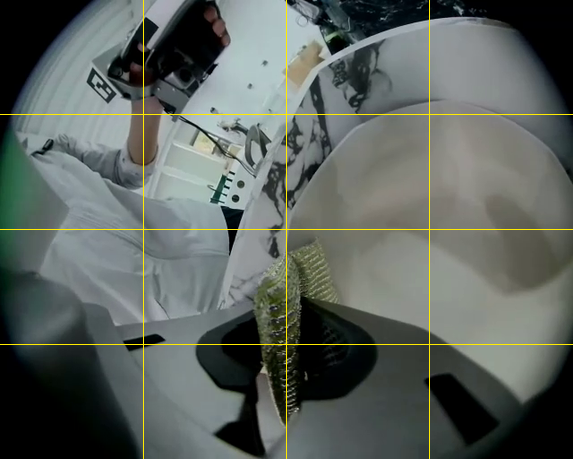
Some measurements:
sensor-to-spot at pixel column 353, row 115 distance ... 153 mm.
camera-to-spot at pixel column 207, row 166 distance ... 3471 mm.
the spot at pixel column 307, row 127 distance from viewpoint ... 127 mm.
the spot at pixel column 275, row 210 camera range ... 139 mm.
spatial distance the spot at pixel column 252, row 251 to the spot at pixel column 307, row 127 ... 147 mm.
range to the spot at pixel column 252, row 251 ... 139 mm.
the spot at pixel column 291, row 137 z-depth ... 121 mm.
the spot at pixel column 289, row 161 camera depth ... 129 mm.
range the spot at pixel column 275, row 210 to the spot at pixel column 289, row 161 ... 52 mm.
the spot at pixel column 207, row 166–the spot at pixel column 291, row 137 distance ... 4530 mm.
